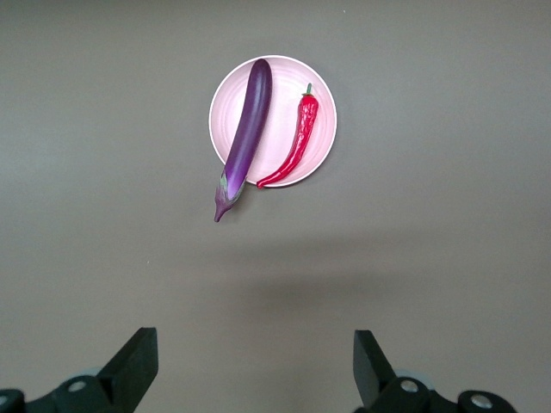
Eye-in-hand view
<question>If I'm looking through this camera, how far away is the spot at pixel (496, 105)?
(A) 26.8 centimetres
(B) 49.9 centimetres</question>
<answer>B</answer>
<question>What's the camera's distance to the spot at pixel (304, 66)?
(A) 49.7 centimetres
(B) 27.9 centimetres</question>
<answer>A</answer>
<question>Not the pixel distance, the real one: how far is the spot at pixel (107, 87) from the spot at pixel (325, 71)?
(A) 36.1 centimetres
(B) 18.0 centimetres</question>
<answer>A</answer>
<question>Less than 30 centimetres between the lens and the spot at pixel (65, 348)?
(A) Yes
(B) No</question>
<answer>B</answer>
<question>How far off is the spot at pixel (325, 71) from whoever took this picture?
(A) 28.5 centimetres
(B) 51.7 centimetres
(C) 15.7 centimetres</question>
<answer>B</answer>
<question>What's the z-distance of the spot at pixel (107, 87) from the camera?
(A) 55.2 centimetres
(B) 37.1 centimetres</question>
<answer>A</answer>
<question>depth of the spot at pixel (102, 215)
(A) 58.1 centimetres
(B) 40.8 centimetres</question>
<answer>A</answer>
